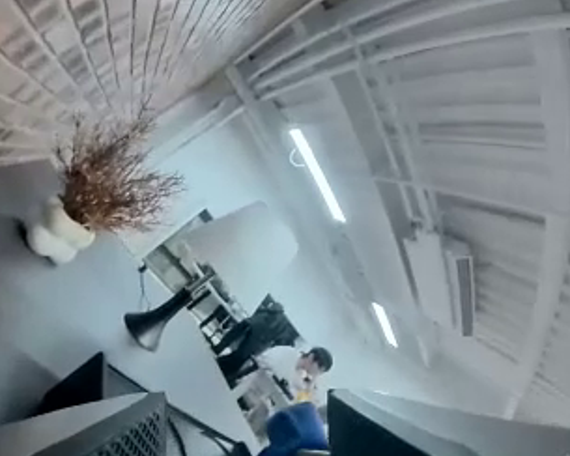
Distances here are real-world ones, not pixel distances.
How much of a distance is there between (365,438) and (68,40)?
66.6 centimetres

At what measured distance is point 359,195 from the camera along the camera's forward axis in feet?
10.819

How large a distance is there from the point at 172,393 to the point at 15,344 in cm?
31.4

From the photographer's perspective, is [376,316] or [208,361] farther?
[376,316]

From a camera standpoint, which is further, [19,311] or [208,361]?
[208,361]

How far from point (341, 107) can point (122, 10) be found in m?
2.255

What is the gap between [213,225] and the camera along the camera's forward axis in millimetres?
525

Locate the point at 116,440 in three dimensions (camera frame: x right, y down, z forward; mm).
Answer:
(-49, 65, 63)

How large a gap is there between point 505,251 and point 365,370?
9.738 feet

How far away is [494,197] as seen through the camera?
2058mm

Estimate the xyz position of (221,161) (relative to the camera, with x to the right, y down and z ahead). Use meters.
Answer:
(-0.827, -0.890, 3.640)

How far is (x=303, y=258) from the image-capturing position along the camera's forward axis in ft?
13.922

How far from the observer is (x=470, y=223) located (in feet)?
8.016

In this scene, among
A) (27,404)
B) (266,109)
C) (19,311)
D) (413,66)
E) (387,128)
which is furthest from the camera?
(266,109)

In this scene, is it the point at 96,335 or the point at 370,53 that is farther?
the point at 370,53

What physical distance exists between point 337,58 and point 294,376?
247.4cm

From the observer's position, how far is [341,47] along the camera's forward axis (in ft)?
6.026

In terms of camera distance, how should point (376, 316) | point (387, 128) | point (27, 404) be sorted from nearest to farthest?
1. point (27, 404)
2. point (387, 128)
3. point (376, 316)

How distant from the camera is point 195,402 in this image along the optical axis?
48.8 centimetres

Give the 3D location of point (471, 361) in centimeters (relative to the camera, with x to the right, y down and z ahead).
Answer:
(284.4, 192.7, 366.1)

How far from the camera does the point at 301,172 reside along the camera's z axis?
3670 mm

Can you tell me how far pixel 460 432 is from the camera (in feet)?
0.214

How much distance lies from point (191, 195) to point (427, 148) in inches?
108.51
